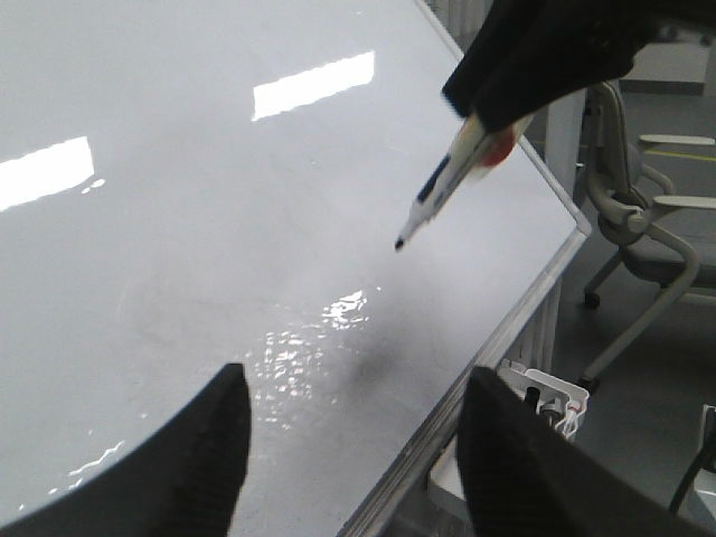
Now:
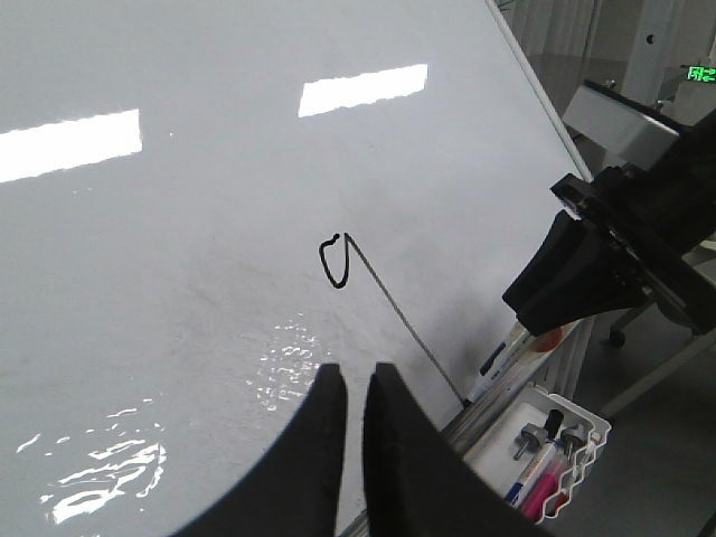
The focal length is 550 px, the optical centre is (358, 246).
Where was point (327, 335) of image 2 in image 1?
[289, 355]
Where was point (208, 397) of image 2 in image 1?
hidden
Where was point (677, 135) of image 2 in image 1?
moved
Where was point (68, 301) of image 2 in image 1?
[14, 366]
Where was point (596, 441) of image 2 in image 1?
[577, 409]
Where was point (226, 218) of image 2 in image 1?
[170, 255]
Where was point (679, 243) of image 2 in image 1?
moved
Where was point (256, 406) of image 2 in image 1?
hidden
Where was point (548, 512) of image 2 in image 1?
hidden
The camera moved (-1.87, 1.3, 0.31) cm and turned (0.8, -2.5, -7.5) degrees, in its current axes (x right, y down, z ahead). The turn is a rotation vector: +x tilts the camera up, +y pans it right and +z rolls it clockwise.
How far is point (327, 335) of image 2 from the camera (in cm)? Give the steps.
Same point in image 1: (289, 355)
Lens distortion: small
Without the rotation = (289, 355) rotated by (-0.8, 2.5, 7.5) degrees = (299, 354)
Disparity in x = 299 − 327 = -28 px
Pixels from centre = 299 − 358 = -59 px
Depth = (focal length × move right − pixels from centre × move ahead) ÷ disparity = (550 × (-1.87) − (-59) × 0.31) ÷ (-28) = (-1028.5 − (-18.29)) ÷ (-28) = -1010.21 ÷ (-28) = 36.1 cm
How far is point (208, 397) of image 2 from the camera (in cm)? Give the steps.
Same point in image 1: hidden, so can't triangulate
Estimated depth ≈ 29.2 cm
